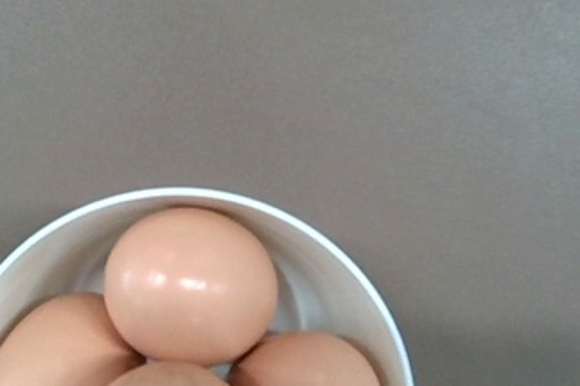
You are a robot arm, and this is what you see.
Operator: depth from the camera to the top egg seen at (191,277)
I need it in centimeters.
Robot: 16.3 cm
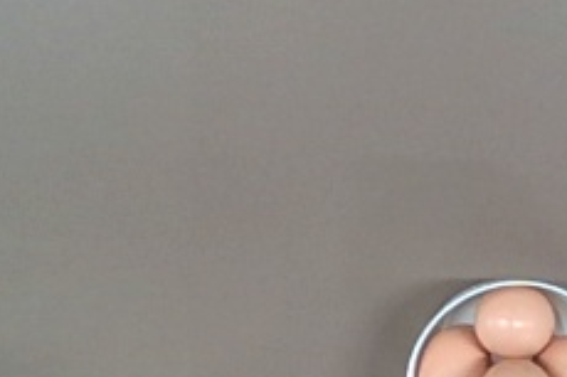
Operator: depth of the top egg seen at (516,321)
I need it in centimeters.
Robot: 50.1 cm
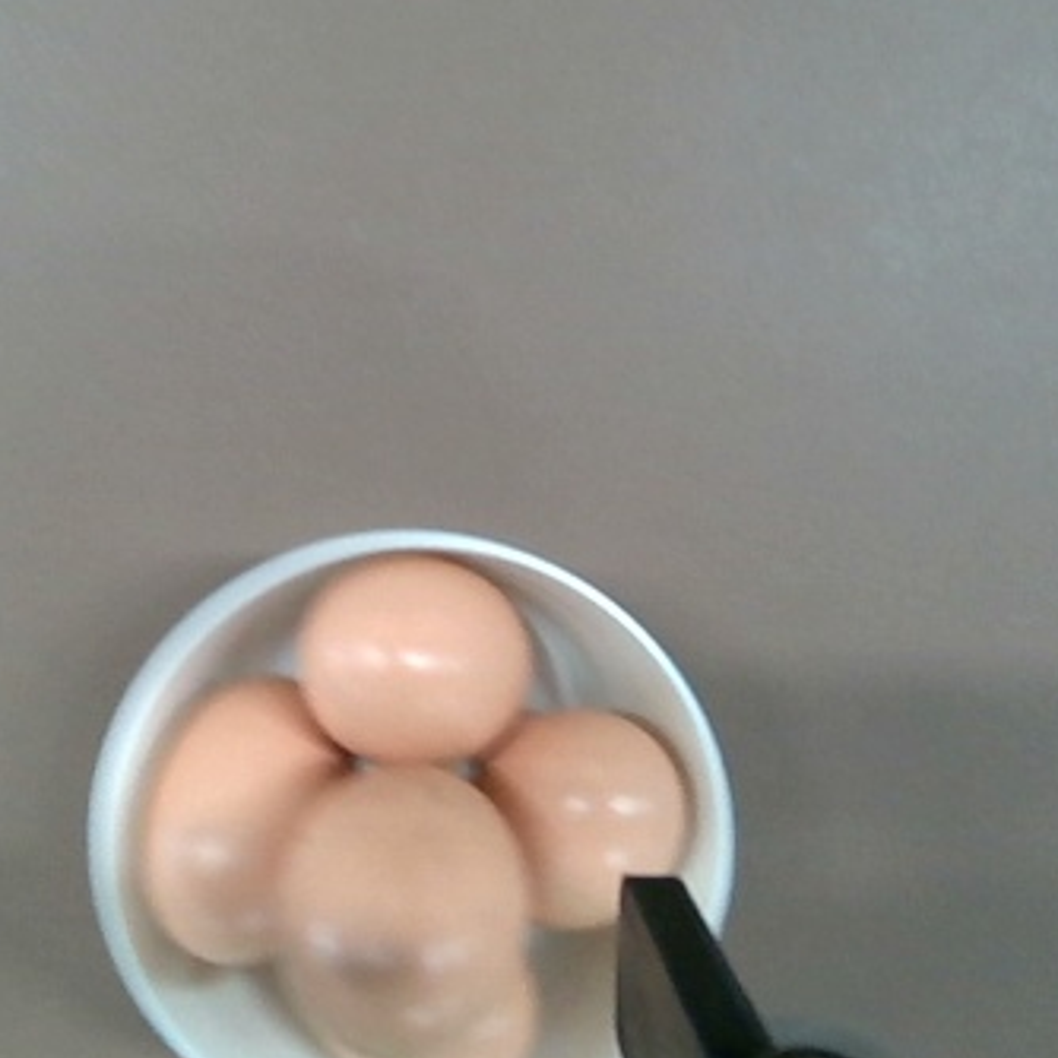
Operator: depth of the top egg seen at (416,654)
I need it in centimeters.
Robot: 22.2 cm
